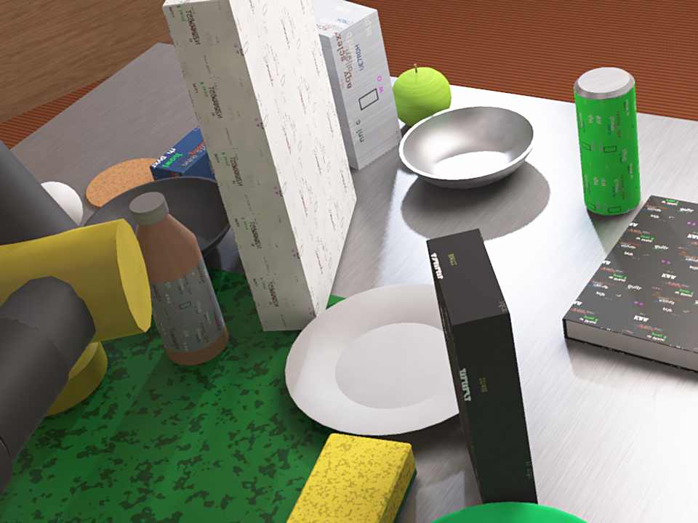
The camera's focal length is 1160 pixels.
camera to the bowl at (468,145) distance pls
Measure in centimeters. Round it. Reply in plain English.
About 124cm.

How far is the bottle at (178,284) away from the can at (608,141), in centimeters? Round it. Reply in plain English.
Roughly 40cm.

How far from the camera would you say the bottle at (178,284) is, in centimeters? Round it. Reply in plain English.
It's about 99cm away.

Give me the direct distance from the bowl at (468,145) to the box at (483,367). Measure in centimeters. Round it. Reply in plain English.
My estimate is 53cm.

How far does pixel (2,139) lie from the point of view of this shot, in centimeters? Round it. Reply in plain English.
I'd say 345cm.

